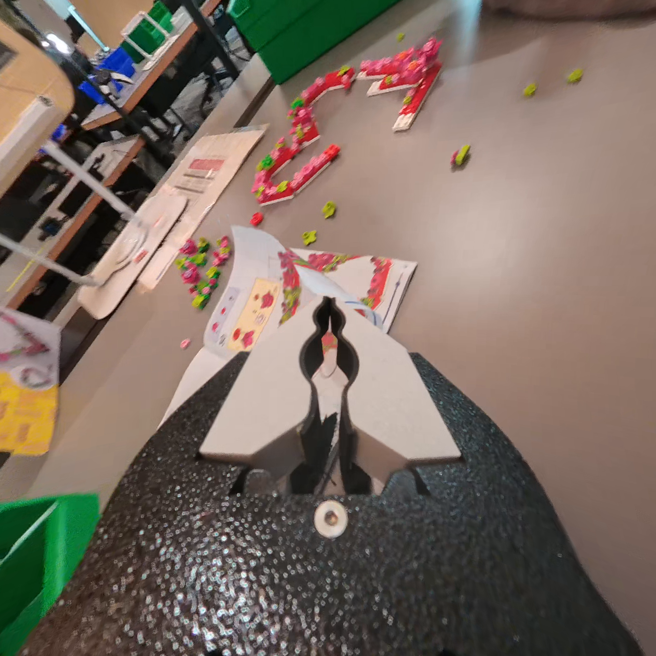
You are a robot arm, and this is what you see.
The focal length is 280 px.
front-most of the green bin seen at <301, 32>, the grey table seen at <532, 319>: the grey table
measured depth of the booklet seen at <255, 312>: 249 mm
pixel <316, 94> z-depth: 371 mm
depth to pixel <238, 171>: 403 mm
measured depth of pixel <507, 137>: 209 mm
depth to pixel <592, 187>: 166 mm
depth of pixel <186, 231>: 396 mm
